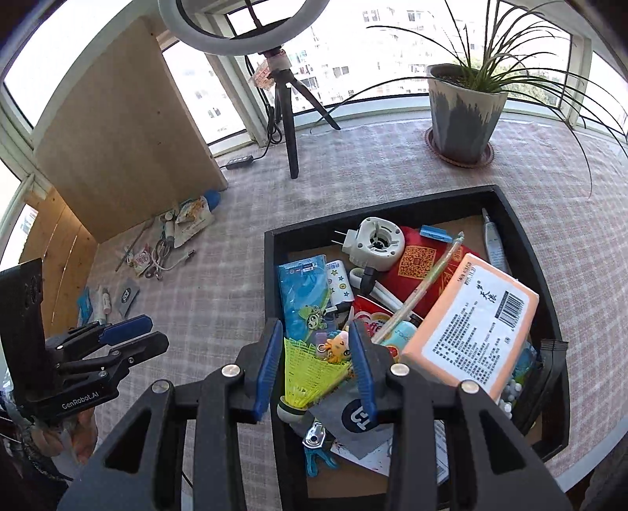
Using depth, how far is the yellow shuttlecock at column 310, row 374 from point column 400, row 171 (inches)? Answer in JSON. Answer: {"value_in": 12.7}
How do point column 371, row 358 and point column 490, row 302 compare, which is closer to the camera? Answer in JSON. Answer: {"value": "point column 371, row 358"}
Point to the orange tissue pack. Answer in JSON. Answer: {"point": [471, 326]}
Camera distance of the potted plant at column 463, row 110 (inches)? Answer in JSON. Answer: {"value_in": 9.3}
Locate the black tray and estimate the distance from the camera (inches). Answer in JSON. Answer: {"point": [522, 236], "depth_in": 8.2}
